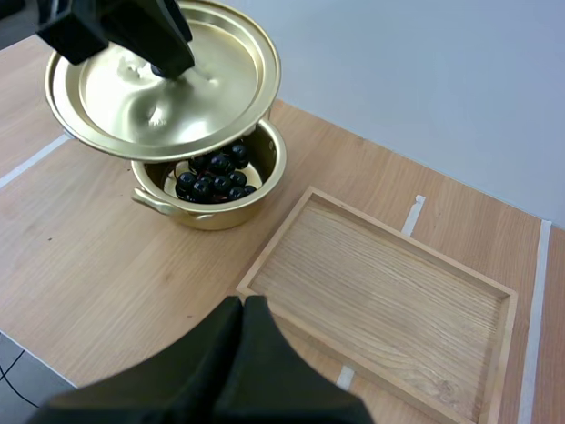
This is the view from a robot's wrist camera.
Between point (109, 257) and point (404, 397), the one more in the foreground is point (404, 397).
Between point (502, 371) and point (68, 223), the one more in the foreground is point (502, 371).
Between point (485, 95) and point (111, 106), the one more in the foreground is point (111, 106).
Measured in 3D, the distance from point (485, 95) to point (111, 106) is 381 mm.
